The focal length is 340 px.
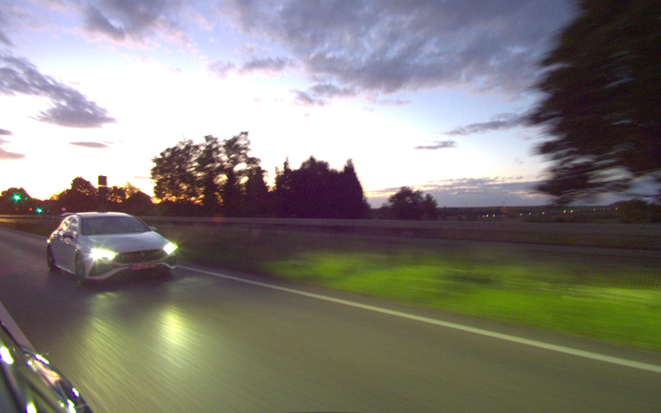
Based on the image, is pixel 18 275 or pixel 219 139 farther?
pixel 219 139

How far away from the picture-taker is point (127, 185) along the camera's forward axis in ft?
185

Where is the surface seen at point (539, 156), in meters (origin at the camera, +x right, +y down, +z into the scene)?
(11.32, -2.53, 18.16)

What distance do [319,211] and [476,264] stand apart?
97.7 ft

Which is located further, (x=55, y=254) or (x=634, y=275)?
(x=55, y=254)

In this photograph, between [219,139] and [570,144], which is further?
[219,139]

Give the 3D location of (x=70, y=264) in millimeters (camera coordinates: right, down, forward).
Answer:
(-5779, 1305, 7785)

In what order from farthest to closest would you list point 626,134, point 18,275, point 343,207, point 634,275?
point 343,207 → point 626,134 → point 18,275 → point 634,275

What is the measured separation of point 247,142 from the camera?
38257 mm

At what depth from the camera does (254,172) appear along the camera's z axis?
38.6 meters

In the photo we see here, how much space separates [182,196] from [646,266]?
44.6 meters

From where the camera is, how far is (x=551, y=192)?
1884 centimetres

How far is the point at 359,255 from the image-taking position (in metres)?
7.44

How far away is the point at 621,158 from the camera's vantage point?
16.7 m

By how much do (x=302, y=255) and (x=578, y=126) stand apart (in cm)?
1374

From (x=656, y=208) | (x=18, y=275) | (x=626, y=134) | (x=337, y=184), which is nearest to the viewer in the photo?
(x=18, y=275)

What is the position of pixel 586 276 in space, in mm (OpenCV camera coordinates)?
(4015, 1067, 5284)

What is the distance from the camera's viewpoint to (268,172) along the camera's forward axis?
125 ft

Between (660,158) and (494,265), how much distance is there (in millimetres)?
16093

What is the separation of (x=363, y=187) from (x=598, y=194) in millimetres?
19820

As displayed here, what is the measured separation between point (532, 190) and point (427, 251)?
1503 centimetres

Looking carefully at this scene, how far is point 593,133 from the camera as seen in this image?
606 inches

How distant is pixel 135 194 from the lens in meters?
55.6
